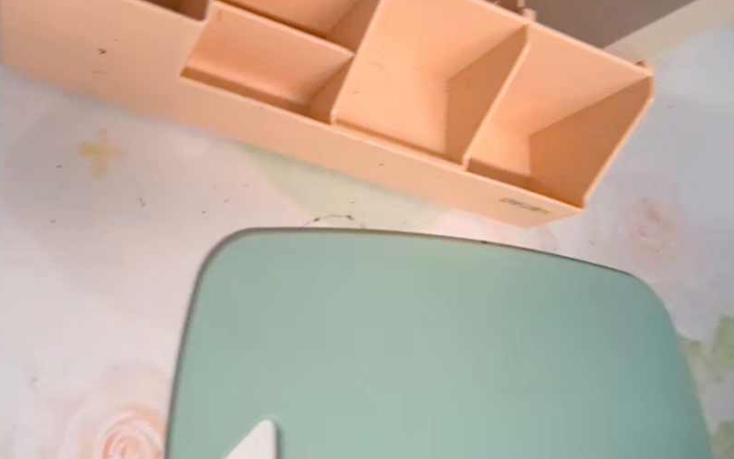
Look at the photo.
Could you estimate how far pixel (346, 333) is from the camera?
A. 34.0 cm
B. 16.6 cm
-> A. 34.0 cm
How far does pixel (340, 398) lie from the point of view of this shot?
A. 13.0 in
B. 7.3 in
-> A. 13.0 in
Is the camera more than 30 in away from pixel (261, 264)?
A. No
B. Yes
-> A. No
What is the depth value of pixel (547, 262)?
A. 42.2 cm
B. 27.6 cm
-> A. 42.2 cm
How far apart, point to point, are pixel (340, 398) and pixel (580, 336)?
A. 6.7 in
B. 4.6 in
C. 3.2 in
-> A. 6.7 in
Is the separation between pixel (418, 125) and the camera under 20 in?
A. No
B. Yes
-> B. Yes
